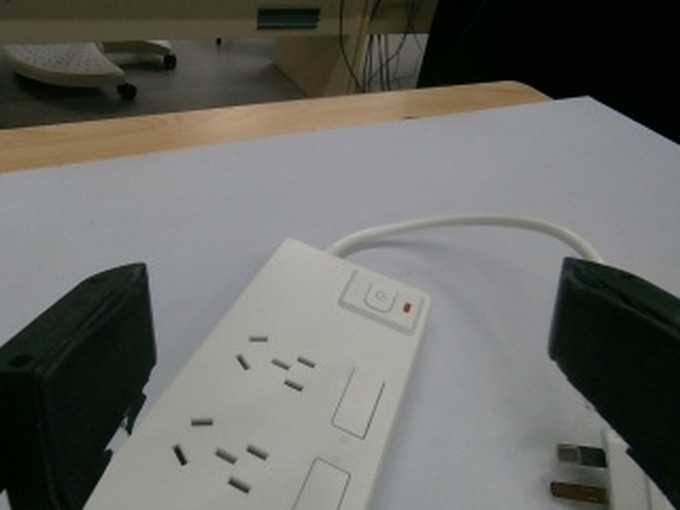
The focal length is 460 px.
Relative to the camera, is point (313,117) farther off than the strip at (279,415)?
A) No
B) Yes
B)
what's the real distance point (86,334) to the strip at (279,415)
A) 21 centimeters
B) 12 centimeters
B)
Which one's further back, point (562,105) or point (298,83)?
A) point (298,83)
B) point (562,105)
A)
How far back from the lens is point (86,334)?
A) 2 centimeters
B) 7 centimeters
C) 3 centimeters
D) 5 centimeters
B)
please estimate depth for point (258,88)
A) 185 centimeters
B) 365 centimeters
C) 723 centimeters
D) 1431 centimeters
A)
